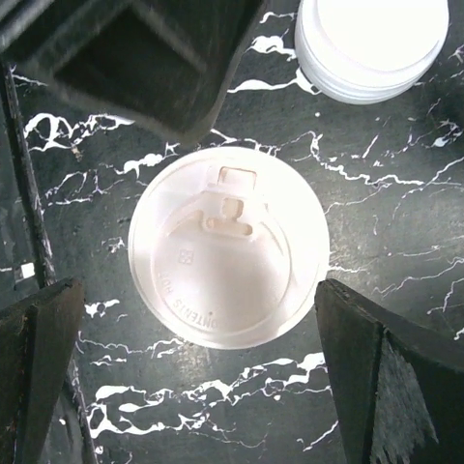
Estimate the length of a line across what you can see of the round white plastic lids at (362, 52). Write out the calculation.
True span ~ 8.4 cm
Edges: (296, 52), (439, 52)
Span in pixels = 439 - 296 = 143 px
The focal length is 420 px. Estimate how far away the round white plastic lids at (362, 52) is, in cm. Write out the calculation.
Distance from the camera = focal length * true span / span in pixels = 420 * 8.4 / 143 = 24.7 cm
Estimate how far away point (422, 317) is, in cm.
28.3
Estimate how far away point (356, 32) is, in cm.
23.9
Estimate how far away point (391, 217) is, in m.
0.281
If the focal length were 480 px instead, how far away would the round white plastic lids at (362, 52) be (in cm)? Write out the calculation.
Distance from the camera = focal length * true span / span in pixels = 480 * 8.4 / 143 = 28.2 cm
